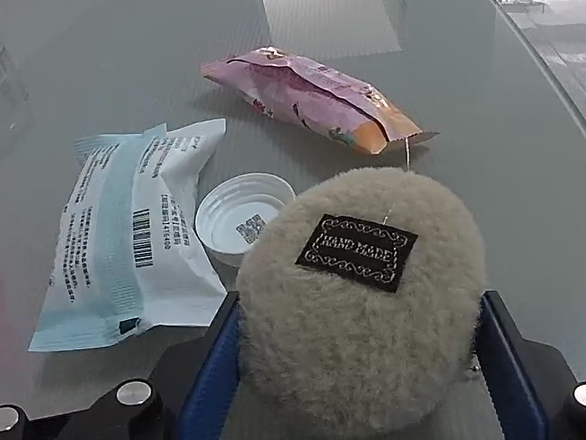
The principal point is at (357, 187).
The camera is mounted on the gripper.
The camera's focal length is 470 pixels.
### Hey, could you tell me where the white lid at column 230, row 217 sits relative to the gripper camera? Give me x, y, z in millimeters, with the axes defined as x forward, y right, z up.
(179, -52, -8)

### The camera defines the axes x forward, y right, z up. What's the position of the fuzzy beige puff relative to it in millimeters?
(93, -2, -34)

